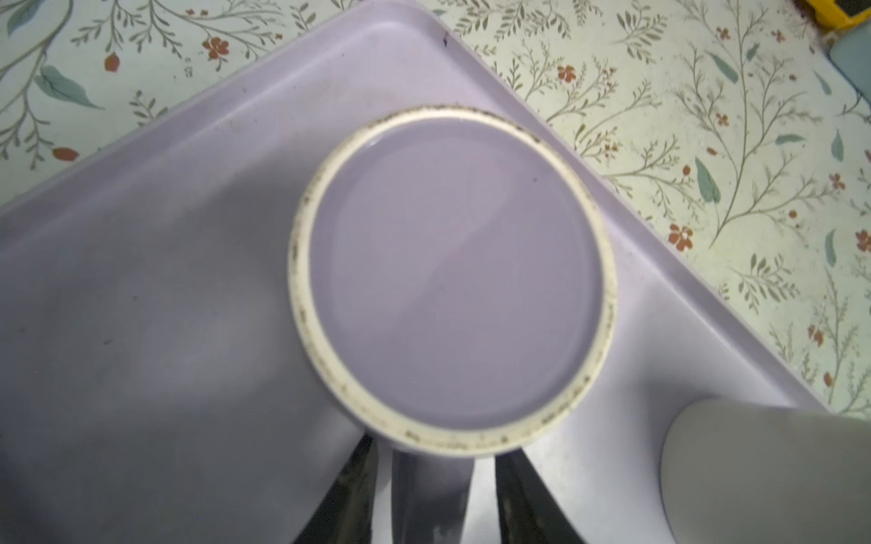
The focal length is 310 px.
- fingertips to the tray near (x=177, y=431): 10.4 cm
